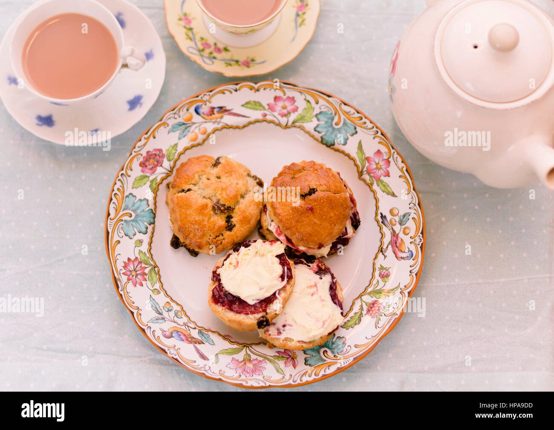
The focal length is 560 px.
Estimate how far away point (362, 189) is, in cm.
44.9
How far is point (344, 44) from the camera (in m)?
0.475
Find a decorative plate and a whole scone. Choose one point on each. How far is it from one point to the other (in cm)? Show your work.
Decorative plate: at (265, 153), depth ≈ 45.7 cm
Whole scone: at (212, 204), depth ≈ 42.2 cm
Difference in the image plane ≈ 5.8 cm
Depth difference = 45.7 − 42.2 = 3.5 cm
Distance = √(difference in the image plane² + depth difference²) = √(5.8² + 3.5²) = 6.8 cm
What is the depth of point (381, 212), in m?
0.443
